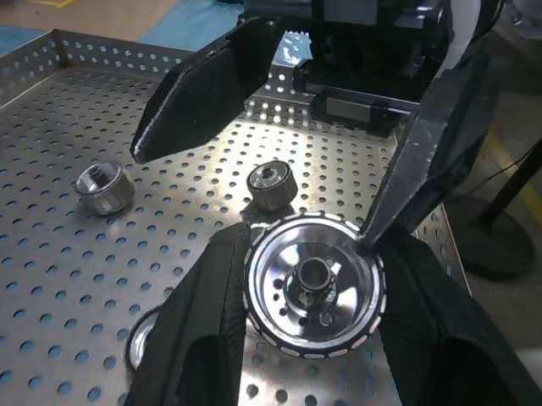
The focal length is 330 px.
How wide is the shiny ribbed metal roller at pixel (272, 183), so I know how far to open the claw, in centimetres?
3.2
Quick one: depth of the shiny ribbed metal roller at pixel (272, 183), in centimetres?
24.3
